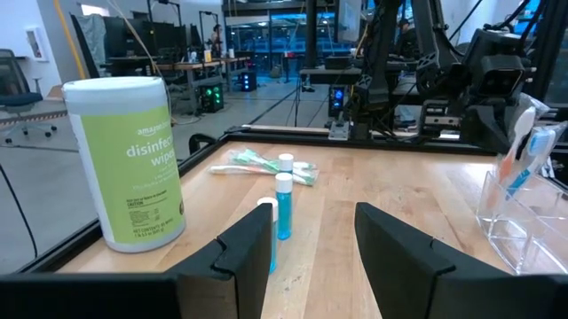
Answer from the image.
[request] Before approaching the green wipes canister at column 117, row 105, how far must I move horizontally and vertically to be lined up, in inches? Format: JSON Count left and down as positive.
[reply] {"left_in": 7.7, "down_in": -0.3}
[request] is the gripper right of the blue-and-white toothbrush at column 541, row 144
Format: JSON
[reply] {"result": false}
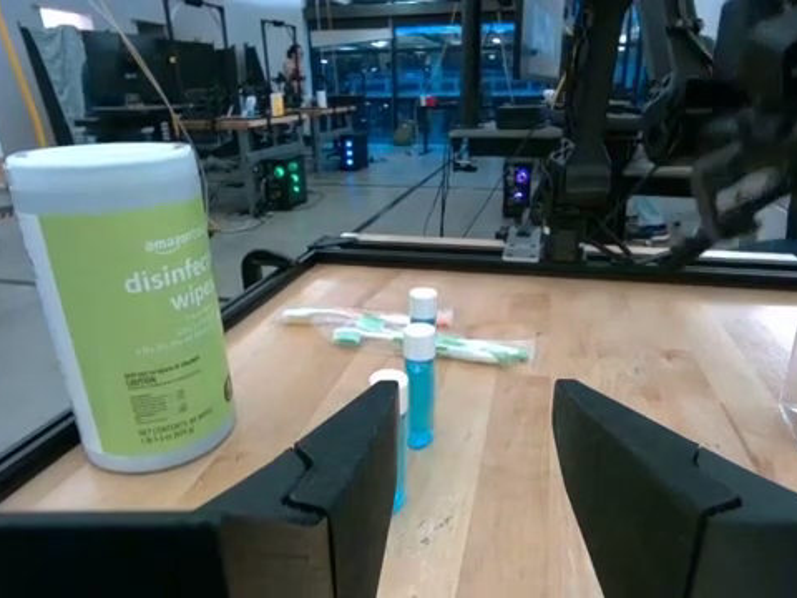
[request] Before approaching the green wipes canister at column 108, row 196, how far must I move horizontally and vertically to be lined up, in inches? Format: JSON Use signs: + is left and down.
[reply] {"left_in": 7.7, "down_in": -0.3}
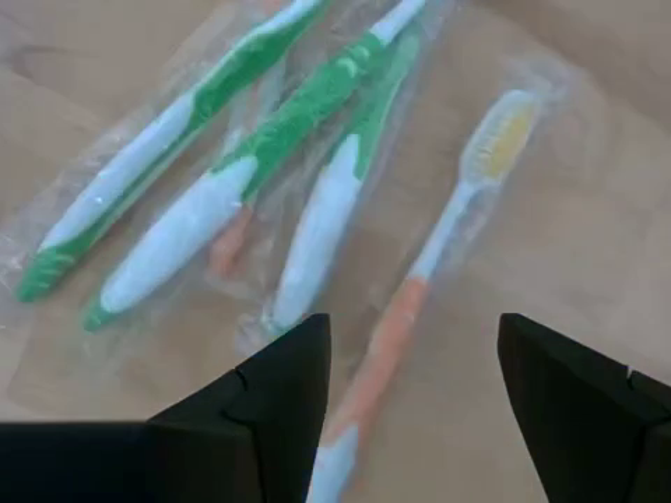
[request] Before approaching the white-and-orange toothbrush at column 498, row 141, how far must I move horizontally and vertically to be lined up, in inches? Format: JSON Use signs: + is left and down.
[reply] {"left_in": -1.2, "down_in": -1.5}
